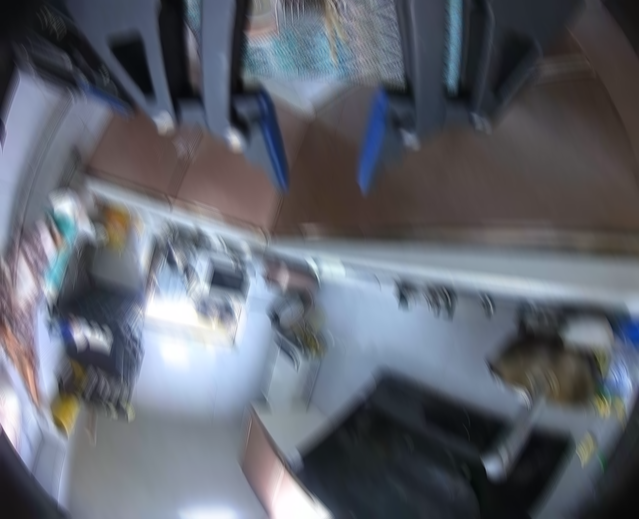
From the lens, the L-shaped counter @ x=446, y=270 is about 13 inches away.
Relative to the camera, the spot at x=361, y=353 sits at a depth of 46 inches.
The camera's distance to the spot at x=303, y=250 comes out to 29 inches.
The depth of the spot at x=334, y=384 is 49 inches.
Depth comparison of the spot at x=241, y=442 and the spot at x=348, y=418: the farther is the spot at x=241, y=442.
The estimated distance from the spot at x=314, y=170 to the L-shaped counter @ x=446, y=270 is 25 inches.
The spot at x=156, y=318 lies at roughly 52 inches from the camera.
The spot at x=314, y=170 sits 34 inches from the camera.
